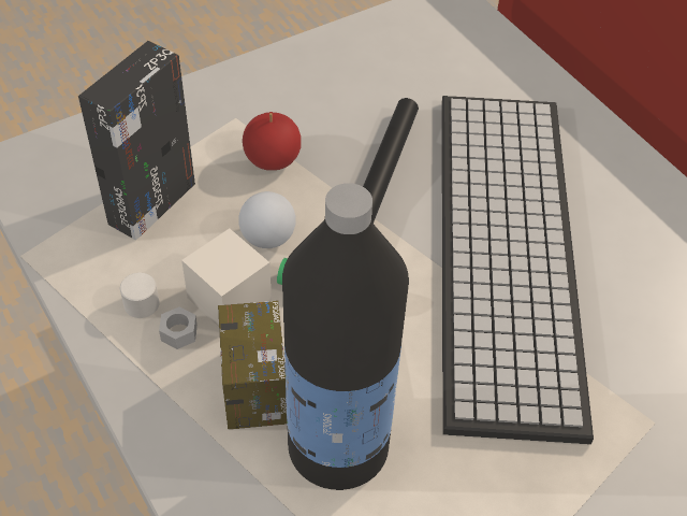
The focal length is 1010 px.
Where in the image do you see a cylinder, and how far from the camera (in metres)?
(140, 295), 0.941 metres

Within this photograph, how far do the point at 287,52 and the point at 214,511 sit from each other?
59.5cm

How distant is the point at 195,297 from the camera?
0.958 metres

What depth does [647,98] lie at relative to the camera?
1.237m

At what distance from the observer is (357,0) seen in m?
2.302

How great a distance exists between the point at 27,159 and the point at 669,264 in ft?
2.242

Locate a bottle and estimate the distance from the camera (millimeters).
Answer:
[342,343], 686 millimeters

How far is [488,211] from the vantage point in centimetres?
104.0

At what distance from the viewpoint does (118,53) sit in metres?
2.163

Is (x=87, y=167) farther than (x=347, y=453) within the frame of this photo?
Yes

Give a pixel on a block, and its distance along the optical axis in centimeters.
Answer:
(225, 274), 92.3 centimeters

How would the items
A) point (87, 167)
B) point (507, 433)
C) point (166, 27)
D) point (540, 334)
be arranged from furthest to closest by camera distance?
point (166, 27)
point (87, 167)
point (540, 334)
point (507, 433)

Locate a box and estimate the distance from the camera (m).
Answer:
(252, 364), 0.842 m

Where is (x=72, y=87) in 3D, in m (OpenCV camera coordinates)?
(-0.561, -0.352, 2.089)

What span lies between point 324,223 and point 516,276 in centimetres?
37.7

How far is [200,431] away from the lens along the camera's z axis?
0.885 m

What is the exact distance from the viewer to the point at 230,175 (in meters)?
1.082

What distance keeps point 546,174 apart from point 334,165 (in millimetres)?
228

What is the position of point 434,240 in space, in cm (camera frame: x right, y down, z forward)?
(9.3, -1.8, 103.3)

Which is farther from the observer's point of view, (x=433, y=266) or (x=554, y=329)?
(x=433, y=266)

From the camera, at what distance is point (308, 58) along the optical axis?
121.0cm
